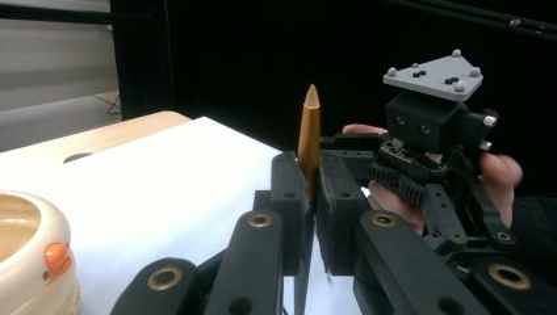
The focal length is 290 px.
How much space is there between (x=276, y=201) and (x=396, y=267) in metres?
0.033

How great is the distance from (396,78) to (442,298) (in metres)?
0.180

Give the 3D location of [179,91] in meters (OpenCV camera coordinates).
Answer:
(-0.499, -0.334, 1.429)

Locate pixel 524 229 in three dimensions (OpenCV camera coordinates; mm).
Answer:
(232, 67, 266)

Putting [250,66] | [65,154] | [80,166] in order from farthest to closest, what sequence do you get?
[250,66], [65,154], [80,166]

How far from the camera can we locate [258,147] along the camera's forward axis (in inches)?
21.57

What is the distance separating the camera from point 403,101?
0.202 metres

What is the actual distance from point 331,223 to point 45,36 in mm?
1694

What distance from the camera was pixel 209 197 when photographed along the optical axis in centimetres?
39.2

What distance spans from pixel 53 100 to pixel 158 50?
0.608m

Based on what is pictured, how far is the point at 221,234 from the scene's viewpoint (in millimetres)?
339

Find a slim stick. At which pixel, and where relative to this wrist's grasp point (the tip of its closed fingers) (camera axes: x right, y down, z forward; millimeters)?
(310,131), offset (1, -16, -23)

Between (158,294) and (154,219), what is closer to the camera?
(158,294)

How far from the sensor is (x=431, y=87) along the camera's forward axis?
0.181 meters

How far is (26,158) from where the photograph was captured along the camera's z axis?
406 millimetres

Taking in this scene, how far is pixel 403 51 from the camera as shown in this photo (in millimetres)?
922

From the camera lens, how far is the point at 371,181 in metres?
0.239

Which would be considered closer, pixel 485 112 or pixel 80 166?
pixel 485 112
